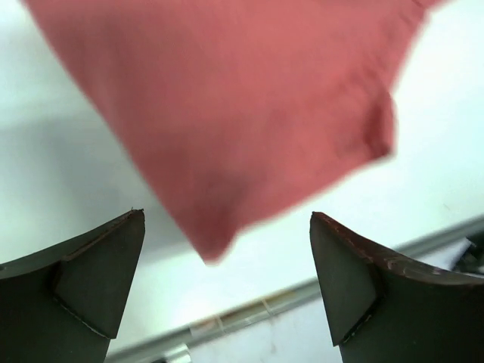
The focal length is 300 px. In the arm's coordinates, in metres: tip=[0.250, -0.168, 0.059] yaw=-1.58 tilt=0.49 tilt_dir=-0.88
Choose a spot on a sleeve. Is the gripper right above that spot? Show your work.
Sleeve: pixel (242, 113)
Where the gripper would land: (198, 170)
Error right in the picture ~ 0.030 m
Error up in the picture ~ 0.034 m
Picture right, in the arm's axes = (cos(yaw), sin(yaw)) = (cos(-1.58), sin(-1.58)) = (-0.009, -1.000)
Picture up, in the arm's axes = (-sin(yaw), cos(yaw)) = (1.000, -0.009)
Move = error right * picture right + error up * picture up = 0.030 * (-0.009, -1.000) + 0.034 * (1.000, -0.009) = (0.034, -0.030) m
New position = tip + move = (0.250, -0.168) + (0.034, -0.030) = (0.284, -0.198) m
Length of the move = sqrt(0.034**2 + (-0.030)**2) = 0.045 m
Lined up (within 0.02 m)? 0.045 >= 0.02, so no
